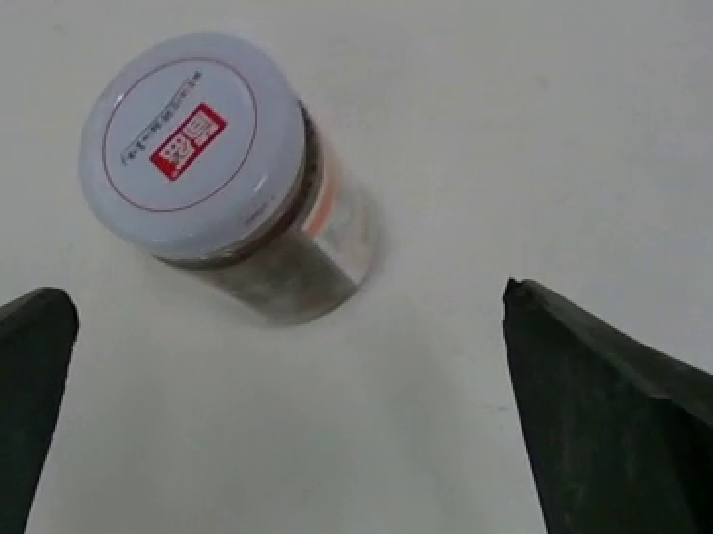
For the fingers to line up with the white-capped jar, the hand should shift 21 millimetres to the left.
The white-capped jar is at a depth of 194 millimetres.
